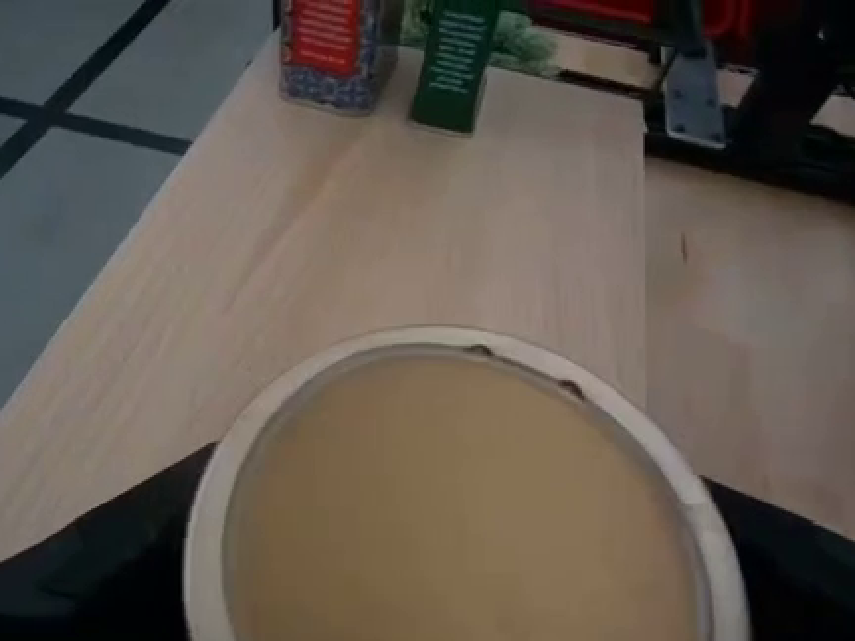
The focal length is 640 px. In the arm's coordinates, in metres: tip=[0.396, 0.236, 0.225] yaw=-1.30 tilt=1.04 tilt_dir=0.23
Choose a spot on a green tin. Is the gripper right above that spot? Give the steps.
Green tin: pixel (456, 58)
Where the gripper would land: (423, 473)
Gap right in the image ~ 0.031 m
Gap up in the image ~ 0.222 m
Image right, in the arm's axes = (cos(yaw), sin(yaw)) = (cos(-1.30), sin(-1.30)) = (0.267, -0.964)
Image up, in the arm's axes = (-sin(yaw), cos(yaw)) = (0.964, 0.267)
Move = gap right * image right + gap up * image up = 0.031 * (0.267, -0.964) + 0.222 * (0.964, 0.267) = (0.222, 0.029) m
Goal = tip + move = (0.396, 0.236) + (0.222, 0.029) = (0.618, 0.265) m
Distance to move = sqrt(0.222**2 + 0.029**2) = 0.224 m
Lined up (within 0.02 m)? 0.224 >= 0.02, so no
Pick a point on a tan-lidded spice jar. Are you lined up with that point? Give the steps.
Tan-lidded spice jar: pixel (458, 525)
Where the gripper would land: (423, 473)
Gap right in the image ~ 0.000 m
Gap up in the image ~ -0.020 m
Image right, in the arm's axes = (cos(yaw), sin(yaw)) = (cos(-1.30), sin(-1.30)) = (0.267, -0.964)
Image up, in the arm's axes = (-sin(yaw), cos(yaw)) = (0.964, 0.267)
Move = gap right * image right + gap up * image up = 0.000 * (0.267, -0.964) + (-0.020) * (0.964, 0.267) = (-0.019, -0.005) m
Goal = tip + move = (0.396, 0.236) + (-0.019, -0.005) = (0.377, 0.231) m
Distance to move = sqrt((-0.019)**2 + (-0.005)**2) = 0.01965 m
Lined up (within 0.02 m)? 0.01965 < 0.02, so yes
